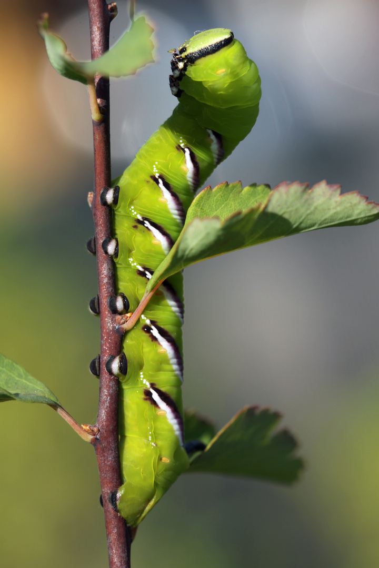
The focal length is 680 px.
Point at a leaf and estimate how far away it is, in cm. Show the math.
Location: (111, 60)
Edge pixels: (48, 56), (152, 49)
Size in the image = sqrt((152 - 48)^2 + (56 - 49)^2) = 104 px
True size ≈ 1.3 cm
Distance = focal length * true size / size in the image = 680 * 1.3 / 104 = 8.5 cm
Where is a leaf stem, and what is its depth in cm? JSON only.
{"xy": [139, 310], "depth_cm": 10.2}
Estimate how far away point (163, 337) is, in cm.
12.6
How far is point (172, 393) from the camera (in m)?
0.128
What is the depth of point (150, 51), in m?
0.087
